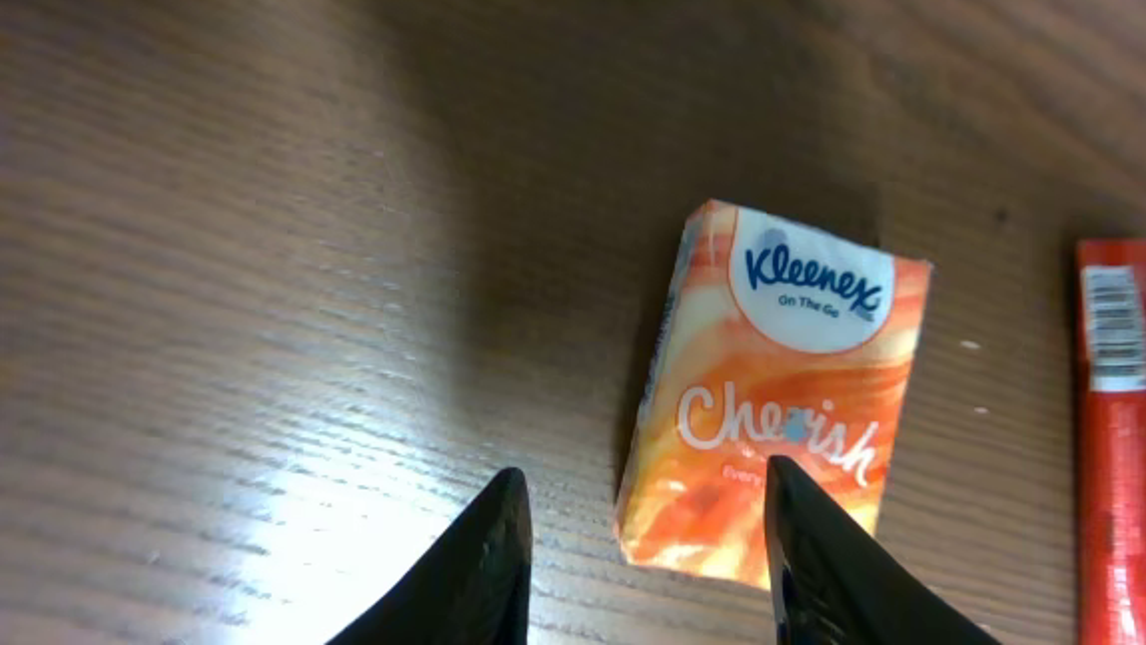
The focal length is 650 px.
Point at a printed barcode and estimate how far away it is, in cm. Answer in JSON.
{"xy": [1111, 292], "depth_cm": 16.9}
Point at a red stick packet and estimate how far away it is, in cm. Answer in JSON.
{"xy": [1133, 614], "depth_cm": 16.8}
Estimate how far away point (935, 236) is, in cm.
16.8
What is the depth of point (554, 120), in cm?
14.7
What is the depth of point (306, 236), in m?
0.137
